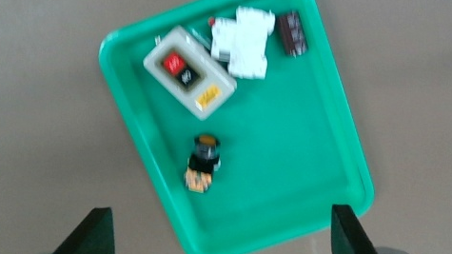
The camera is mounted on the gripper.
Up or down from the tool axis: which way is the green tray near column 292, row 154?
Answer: down
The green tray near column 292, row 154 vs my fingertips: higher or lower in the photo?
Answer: higher
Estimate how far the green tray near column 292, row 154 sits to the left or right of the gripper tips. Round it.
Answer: 0.07 metres to the right
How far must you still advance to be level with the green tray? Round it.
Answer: 0.32 metres
